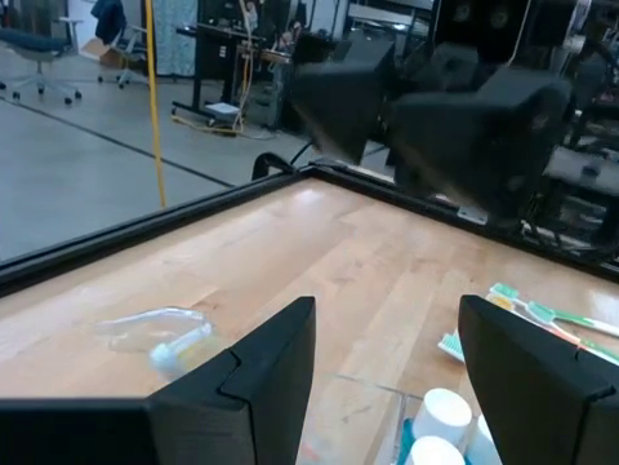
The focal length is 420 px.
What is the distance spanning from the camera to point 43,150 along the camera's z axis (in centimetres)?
311.3

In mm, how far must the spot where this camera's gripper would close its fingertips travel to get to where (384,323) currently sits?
312

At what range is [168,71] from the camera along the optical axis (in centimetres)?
563.2

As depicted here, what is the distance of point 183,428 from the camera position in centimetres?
4.1

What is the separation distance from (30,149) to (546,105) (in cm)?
361.2

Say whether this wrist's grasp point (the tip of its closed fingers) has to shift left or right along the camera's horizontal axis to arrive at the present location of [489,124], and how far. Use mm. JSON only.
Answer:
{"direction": "right", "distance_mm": 47}

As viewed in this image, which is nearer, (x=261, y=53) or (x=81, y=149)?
(x=81, y=149)

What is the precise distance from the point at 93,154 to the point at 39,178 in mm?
626

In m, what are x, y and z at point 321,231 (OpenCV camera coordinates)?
(0.019, -0.001, 0.580)

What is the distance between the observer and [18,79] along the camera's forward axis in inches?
179.47

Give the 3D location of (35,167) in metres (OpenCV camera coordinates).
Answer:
(-1.735, -0.414, 2.808)

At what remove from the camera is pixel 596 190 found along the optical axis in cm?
16.7

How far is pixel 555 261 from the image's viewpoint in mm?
643

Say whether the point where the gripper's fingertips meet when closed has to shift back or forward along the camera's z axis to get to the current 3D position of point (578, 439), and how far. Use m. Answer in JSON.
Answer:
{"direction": "back", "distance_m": 0.052}

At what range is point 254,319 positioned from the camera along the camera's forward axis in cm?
37.7

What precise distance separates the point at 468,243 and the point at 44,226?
2174 millimetres

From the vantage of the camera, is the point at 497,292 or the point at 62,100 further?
the point at 62,100

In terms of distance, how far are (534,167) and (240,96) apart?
5198 mm

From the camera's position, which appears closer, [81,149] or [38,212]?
[38,212]

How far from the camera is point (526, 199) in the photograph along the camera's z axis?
161 millimetres

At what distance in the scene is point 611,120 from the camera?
6.27 inches

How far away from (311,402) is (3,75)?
5.47 meters

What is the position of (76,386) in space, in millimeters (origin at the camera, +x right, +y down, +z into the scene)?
(-151, 101, 283)

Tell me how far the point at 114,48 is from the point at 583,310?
6153mm

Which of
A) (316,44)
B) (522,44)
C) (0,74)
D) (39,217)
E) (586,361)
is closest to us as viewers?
(586,361)

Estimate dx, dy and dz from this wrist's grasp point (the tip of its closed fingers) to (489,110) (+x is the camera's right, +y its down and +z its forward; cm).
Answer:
(4.6, -6.5, 3.9)

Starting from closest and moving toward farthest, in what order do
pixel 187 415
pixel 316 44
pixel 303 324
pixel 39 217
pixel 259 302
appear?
pixel 187 415 → pixel 303 324 → pixel 316 44 → pixel 259 302 → pixel 39 217
